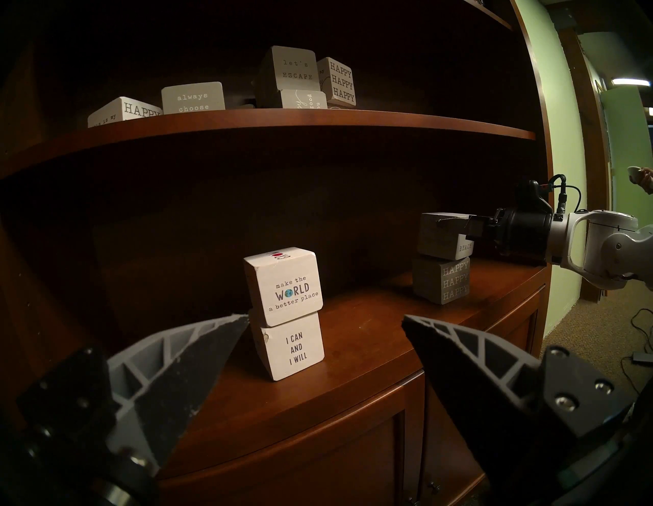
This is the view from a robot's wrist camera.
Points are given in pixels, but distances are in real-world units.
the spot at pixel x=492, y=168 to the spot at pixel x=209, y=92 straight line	0.613 m
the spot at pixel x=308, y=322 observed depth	0.315 m
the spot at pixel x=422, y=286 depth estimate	0.465 m
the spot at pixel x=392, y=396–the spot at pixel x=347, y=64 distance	0.653 m
